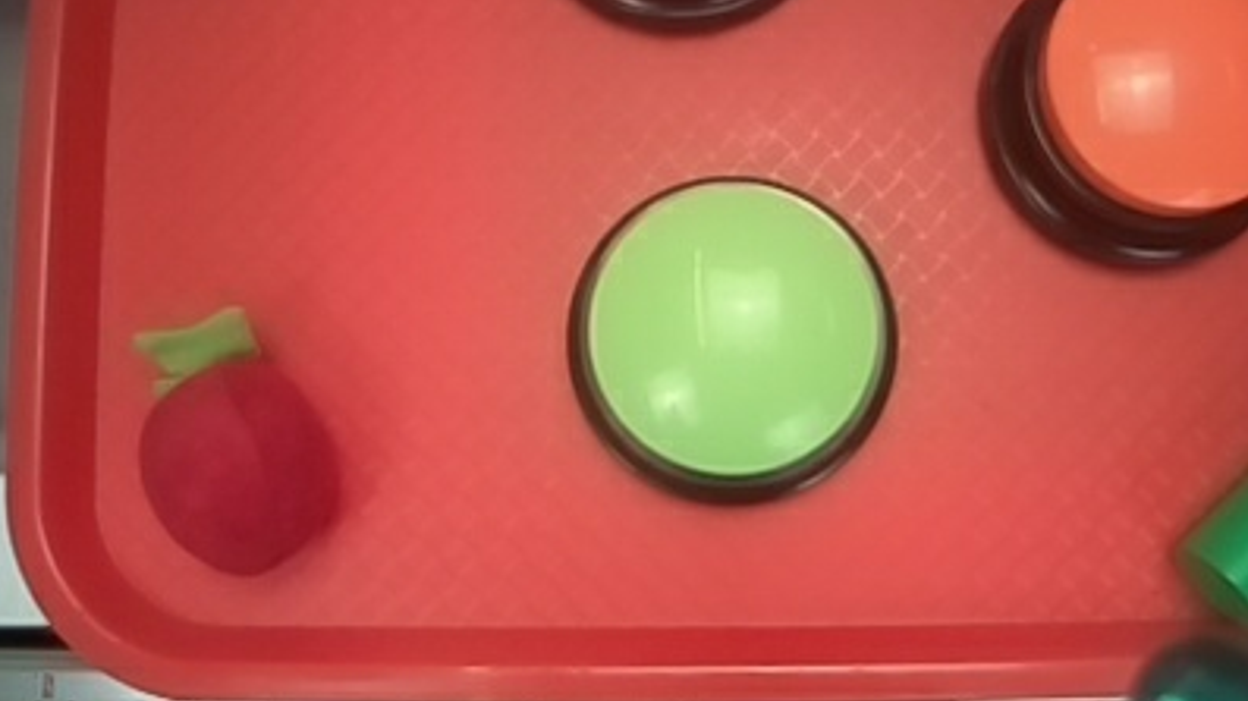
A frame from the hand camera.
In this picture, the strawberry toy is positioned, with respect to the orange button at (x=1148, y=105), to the left.
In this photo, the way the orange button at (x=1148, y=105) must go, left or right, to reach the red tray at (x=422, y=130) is left.
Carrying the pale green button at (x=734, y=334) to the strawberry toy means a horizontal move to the left in the frame.
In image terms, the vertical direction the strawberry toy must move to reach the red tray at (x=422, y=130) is up.
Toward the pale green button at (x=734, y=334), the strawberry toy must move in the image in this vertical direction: up.
